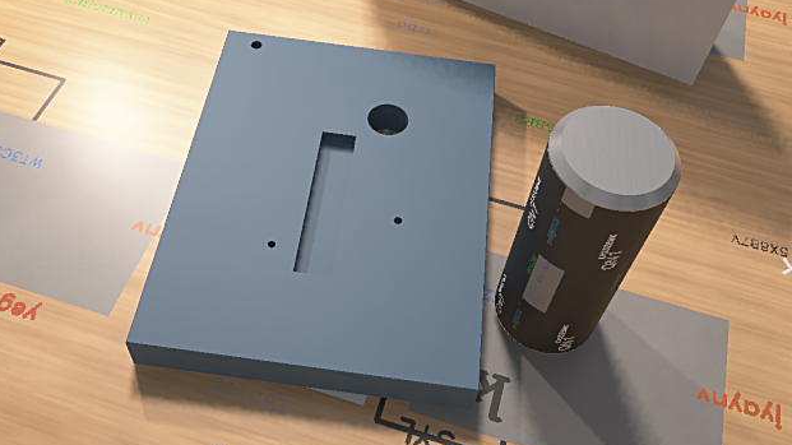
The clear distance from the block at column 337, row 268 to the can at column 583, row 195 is 0.8 cm.
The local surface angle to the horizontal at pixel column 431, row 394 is 90 degrees.
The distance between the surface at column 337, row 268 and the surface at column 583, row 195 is 14.5 cm.
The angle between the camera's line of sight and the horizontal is 56 degrees.
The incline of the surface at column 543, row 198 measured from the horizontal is 90 degrees.
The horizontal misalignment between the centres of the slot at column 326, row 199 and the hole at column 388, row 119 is 6.7 cm.
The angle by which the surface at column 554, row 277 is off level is 90 degrees.
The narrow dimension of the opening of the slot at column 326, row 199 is 1.9 cm.
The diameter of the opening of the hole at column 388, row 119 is 2.4 cm.
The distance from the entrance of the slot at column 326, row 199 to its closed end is 0.8 cm.
